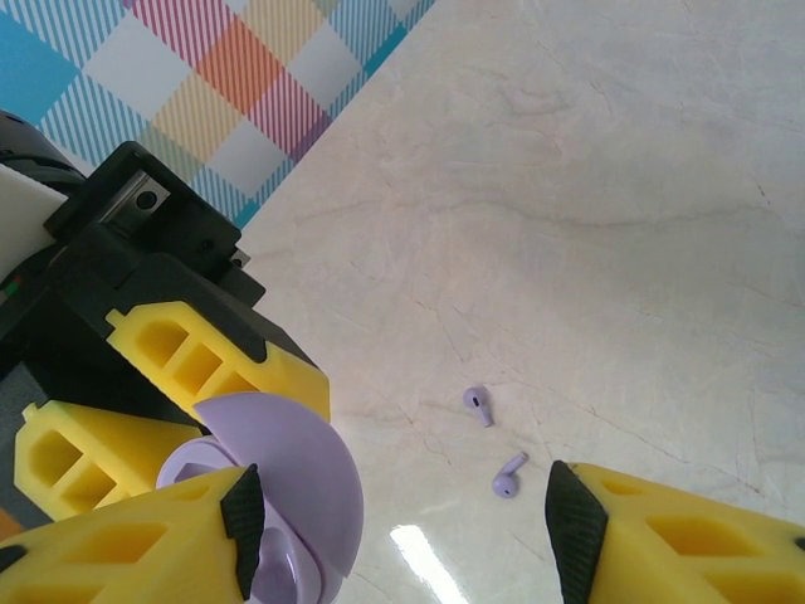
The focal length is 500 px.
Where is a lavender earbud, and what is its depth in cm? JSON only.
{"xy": [505, 485], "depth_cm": 34.3}
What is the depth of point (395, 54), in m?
0.684
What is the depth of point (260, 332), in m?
0.122
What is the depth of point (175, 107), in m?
0.635
